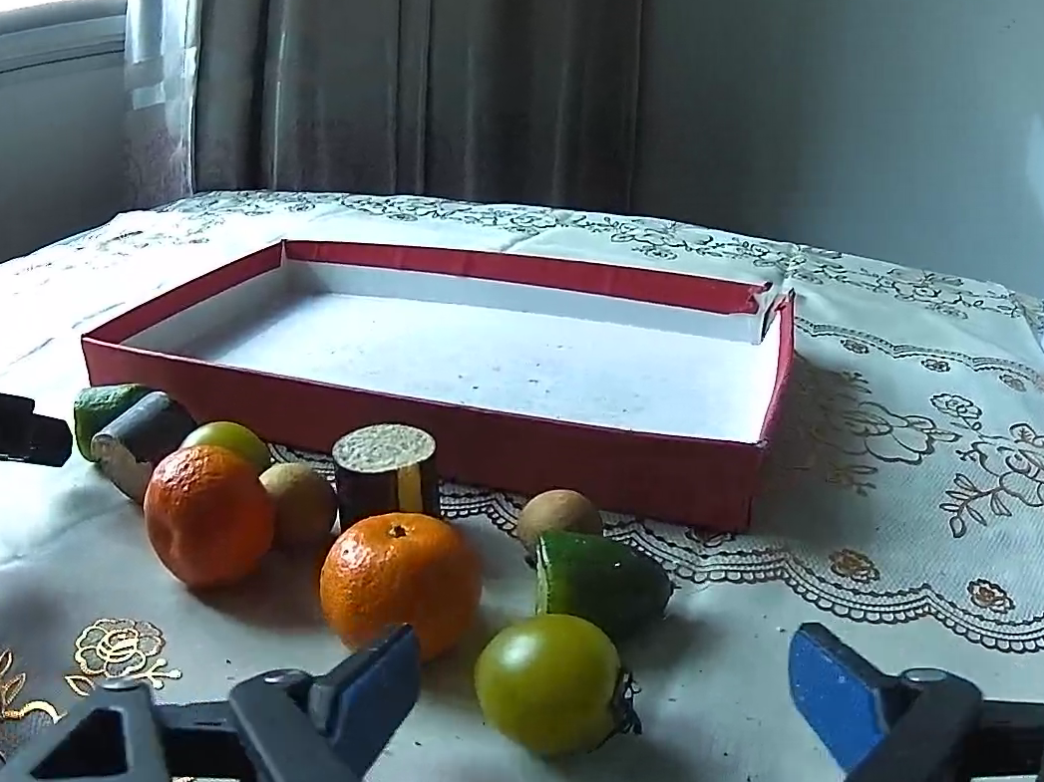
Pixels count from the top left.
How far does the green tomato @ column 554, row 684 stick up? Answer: about 3 cm
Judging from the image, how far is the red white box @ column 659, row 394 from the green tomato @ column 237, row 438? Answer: about 19 cm
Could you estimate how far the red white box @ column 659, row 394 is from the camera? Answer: about 35 cm
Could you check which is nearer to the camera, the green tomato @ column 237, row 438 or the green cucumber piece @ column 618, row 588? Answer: the green cucumber piece
